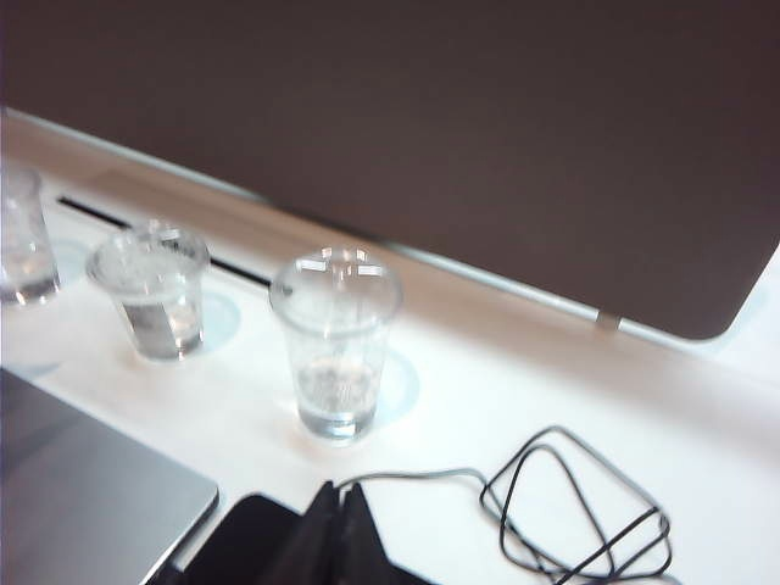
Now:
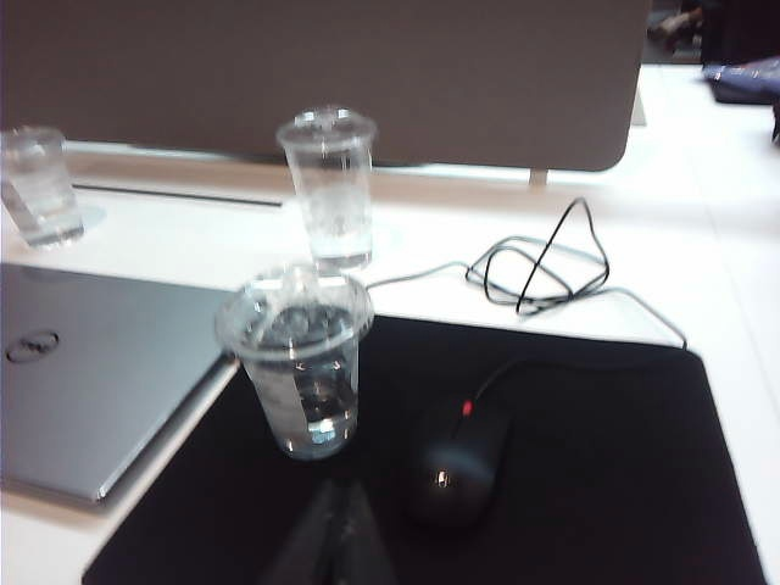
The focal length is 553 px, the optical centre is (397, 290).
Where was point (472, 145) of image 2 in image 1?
[533, 267]
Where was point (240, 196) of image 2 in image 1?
[247, 266]
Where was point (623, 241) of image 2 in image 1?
[698, 471]
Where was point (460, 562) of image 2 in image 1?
out of view
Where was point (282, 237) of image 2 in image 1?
[276, 352]
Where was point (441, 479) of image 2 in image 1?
out of view
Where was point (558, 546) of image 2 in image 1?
out of view
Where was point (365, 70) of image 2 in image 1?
[418, 154]
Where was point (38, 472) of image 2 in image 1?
out of view
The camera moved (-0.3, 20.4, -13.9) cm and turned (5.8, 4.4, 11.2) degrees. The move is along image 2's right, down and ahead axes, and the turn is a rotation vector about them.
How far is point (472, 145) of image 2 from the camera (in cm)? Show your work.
Match in image 1: (533, 267)
Lens distortion: small
Corrected for the turn = (533, 267) rotated by (-5.8, -4.4, -11.2) degrees = (487, 301)
Shift in y = 301 - 145 = 156 px
Pixels from centre = 301 - 290 = 11 px
Depth = (focal length * move down - pixels from centre * move ahead) / shift = (553 * 20.4 - 11 * (-13.9)) / 156 = (11281.2 - (-152.9)) / 156 = 11434.1 / 156 = 73.3 cm
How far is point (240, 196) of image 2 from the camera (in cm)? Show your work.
Match in image 1: (247, 266)
Lens distortion: small
Corrected for the turn = (247, 266) rotated by (-5.8, -4.4, -11.2) degrees = (204, 356)
Shift in y = 356 - 196 = 160 px
Pixels from centre = 356 - 290 = 66 px
Depth = (focal length * move down - pixels from centre * move ahead) / shift = (553 * 20.4 - 66 * (-13.9)) / 160 = (11281.2 - (-917.4)) / 160 = 12198.6 / 160 = 76.2 cm
